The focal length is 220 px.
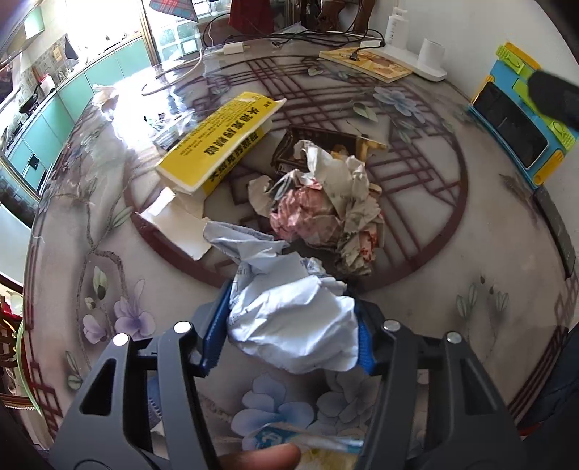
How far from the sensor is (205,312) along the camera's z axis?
85 millimetres

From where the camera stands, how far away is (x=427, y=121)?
237 millimetres

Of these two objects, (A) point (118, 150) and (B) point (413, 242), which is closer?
(B) point (413, 242)

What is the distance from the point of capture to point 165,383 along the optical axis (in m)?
0.045

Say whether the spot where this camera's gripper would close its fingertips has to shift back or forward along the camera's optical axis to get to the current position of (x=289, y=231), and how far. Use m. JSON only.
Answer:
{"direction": "back", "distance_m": 0.020}

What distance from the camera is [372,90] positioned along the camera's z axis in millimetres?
268

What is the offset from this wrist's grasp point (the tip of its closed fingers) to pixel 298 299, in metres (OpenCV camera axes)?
(0.004, -0.007, -0.048)

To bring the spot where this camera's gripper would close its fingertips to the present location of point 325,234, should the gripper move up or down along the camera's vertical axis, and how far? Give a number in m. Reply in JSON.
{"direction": "up", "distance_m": 0.031}

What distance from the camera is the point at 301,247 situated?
11.4 centimetres

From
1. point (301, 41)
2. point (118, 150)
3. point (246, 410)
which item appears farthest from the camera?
point (301, 41)

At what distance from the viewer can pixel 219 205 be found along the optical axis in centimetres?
17.2

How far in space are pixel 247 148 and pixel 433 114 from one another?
27.9 centimetres

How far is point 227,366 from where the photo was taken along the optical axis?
0.382 feet

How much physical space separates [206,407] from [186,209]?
14.5 centimetres

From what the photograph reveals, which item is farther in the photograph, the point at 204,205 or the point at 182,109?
the point at 182,109

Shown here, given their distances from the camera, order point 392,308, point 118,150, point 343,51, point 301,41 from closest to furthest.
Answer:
point 392,308 → point 118,150 → point 343,51 → point 301,41

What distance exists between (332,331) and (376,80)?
0.377 metres

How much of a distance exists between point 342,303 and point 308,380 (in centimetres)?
6.9

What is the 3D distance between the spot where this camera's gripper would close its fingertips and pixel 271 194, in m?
0.055

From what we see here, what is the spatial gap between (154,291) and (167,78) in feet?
1.374

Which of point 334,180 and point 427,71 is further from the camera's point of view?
point 427,71

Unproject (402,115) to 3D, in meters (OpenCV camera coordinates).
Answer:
(0.150, -0.147, 0.238)

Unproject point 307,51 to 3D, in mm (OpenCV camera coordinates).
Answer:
(39, -361, 352)

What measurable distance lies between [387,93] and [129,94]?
1.584 ft

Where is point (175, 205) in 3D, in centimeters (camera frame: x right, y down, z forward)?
(-8.6, -1.7, 15.5)

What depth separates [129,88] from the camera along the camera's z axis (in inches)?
13.04

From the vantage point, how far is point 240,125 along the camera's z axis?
150 mm
